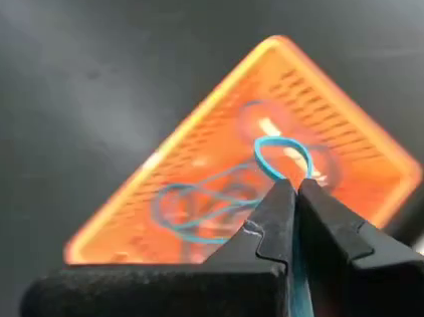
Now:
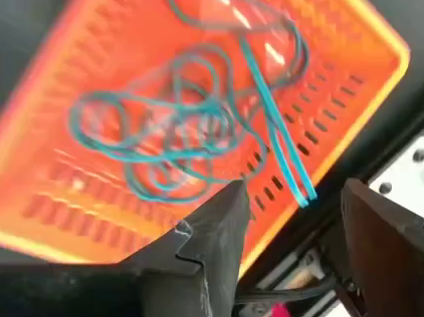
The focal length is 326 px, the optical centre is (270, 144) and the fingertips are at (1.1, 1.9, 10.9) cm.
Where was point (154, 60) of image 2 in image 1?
[221, 166]
